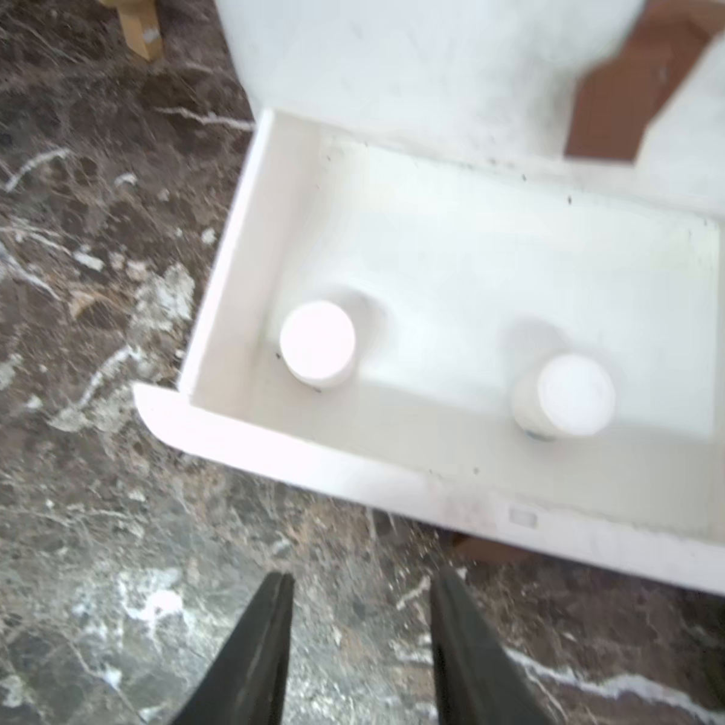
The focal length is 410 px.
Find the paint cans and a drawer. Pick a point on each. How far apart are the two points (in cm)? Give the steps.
Paint cans: at (318, 342), depth ~ 17.5 cm
Drawer: at (470, 496), depth ~ 13.2 cm
Offset across the image ~ 7.2 cm
Depth offset = 17.5 - 13.2 = 4.3 cm
Total distance = sqrt(offset across the image**2 + depth offset**2) = sqrt(7.2**2 + 4.3**2) = 8.4 cm
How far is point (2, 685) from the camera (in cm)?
18.7
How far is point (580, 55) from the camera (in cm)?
11.0
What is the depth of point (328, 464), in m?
0.13
